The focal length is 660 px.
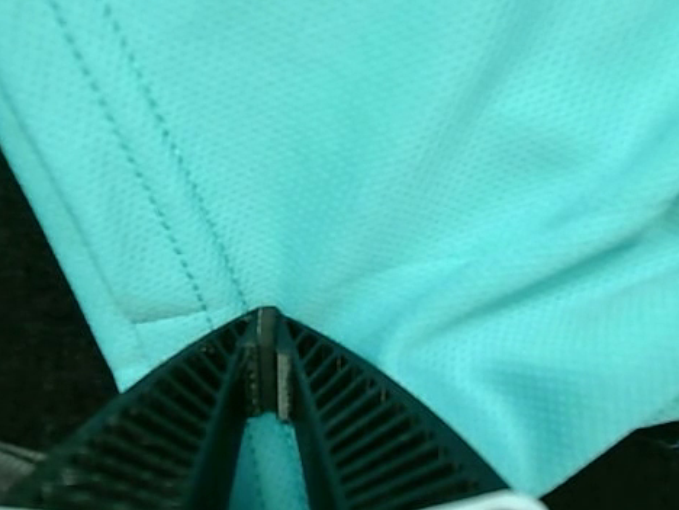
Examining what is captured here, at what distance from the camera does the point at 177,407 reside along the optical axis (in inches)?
3.79

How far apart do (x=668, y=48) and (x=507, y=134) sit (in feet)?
0.098

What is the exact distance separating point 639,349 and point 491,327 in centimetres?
2.5

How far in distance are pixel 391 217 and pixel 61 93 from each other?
57 millimetres

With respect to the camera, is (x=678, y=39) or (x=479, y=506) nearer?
(x=479, y=506)

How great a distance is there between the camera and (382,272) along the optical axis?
116 mm

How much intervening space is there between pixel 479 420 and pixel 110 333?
66 mm

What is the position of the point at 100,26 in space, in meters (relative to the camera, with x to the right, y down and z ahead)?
(-0.037, -0.035, 0.101)

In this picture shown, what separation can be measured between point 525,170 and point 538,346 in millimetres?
31

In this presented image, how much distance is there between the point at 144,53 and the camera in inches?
4.06

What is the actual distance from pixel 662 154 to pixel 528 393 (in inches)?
1.83

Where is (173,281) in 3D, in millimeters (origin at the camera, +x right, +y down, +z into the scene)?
(-28, 4, 111)

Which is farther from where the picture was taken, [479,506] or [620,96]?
[620,96]

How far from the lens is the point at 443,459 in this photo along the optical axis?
89mm

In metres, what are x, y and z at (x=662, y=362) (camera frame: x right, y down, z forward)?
(0.056, 0.019, 0.117)

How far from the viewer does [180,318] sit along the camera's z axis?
0.114m

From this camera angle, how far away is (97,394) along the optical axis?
4.84 inches

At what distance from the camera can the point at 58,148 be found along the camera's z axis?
0.343 feet

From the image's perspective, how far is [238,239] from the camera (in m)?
0.112

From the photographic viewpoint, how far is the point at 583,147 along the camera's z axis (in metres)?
0.111
